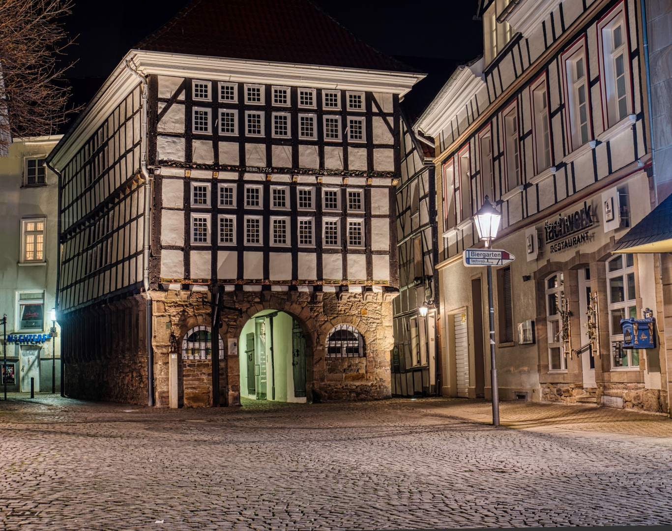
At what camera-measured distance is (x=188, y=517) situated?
6.29 metres

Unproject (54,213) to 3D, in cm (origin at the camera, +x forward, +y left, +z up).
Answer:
(4150, 1393, 259)

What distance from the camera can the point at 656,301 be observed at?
43.0 feet

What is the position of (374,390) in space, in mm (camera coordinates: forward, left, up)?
(25969, -1202, -3871)

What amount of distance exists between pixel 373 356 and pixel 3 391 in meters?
21.9

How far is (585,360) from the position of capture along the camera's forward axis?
54.9 ft

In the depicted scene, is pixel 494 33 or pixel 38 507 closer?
pixel 38 507

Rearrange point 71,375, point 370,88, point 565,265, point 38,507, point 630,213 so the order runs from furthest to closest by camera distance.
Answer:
point 71,375 > point 370,88 > point 565,265 > point 630,213 > point 38,507

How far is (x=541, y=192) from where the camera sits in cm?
1789

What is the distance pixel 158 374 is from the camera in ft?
79.2

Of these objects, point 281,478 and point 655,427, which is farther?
point 655,427

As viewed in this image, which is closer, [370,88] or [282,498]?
[282,498]

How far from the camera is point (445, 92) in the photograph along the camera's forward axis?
23.7 metres

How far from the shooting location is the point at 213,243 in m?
24.8

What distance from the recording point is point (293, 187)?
25859 millimetres

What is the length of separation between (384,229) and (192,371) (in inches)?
292

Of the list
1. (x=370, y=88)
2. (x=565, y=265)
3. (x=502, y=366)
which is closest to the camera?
(x=565, y=265)

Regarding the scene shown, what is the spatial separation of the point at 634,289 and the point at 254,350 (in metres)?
20.7

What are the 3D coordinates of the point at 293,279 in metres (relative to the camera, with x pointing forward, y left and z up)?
(25.41, 1.28, -0.42)

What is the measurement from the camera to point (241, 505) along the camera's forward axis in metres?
6.85

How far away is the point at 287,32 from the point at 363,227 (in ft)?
22.3

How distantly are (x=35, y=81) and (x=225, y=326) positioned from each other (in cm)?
1025

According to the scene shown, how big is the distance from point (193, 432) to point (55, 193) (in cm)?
3046
